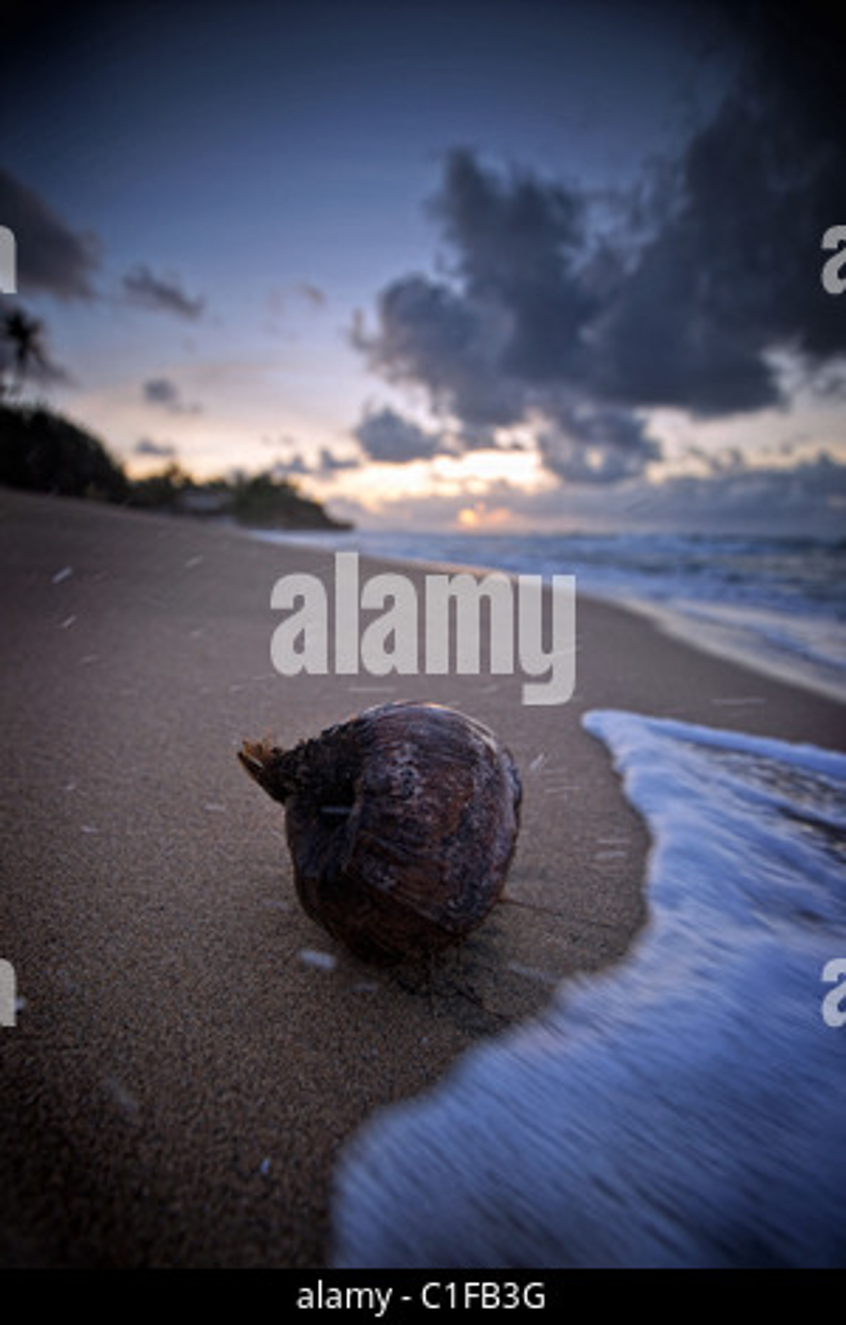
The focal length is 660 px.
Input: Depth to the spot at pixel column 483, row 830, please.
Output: 54.4 cm.
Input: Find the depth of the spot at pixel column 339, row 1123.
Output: 48.0 cm.
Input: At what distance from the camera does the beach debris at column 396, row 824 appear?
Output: 52.0 cm.
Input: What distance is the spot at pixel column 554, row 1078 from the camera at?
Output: 52.4 cm.
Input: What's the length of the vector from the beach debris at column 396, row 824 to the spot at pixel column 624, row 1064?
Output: 27.3 cm.
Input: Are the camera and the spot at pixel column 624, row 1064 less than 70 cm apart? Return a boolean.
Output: True
